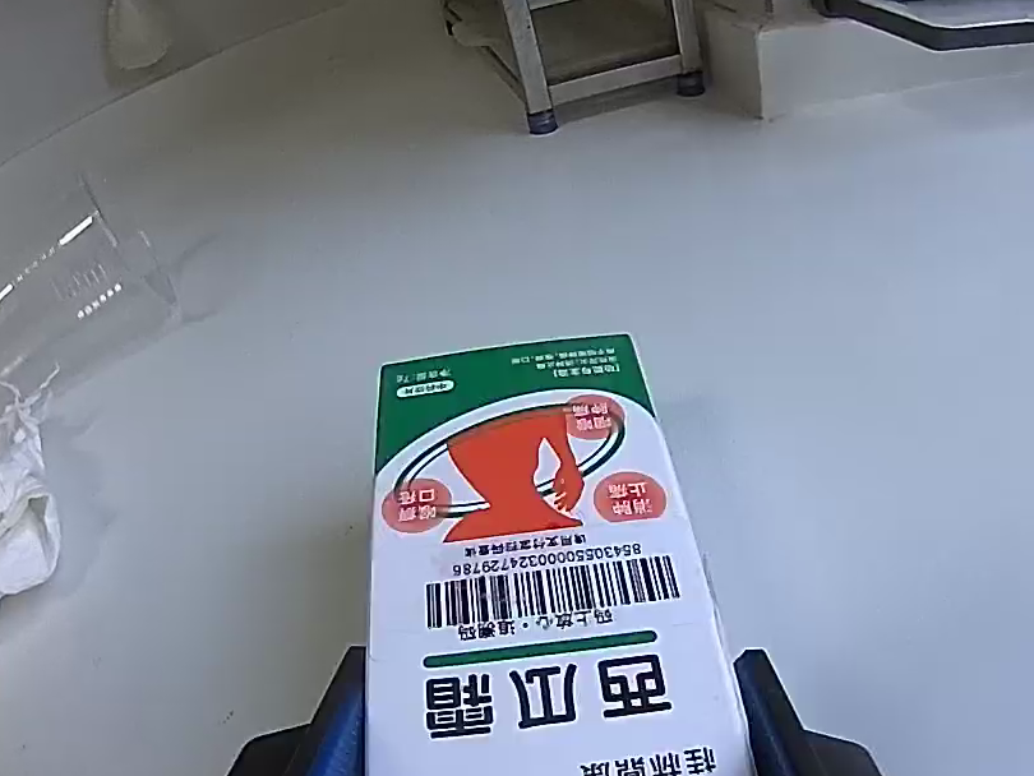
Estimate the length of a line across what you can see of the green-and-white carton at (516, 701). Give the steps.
True size ≈ 5.0 cm
Edge pixels: (368, 718), (732, 677)
Size in pixels = √((732 - 368)² + (718 - 677)²) = 366 px
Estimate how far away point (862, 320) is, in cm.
20.2
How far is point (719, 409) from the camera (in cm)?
19.1
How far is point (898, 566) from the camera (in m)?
0.153
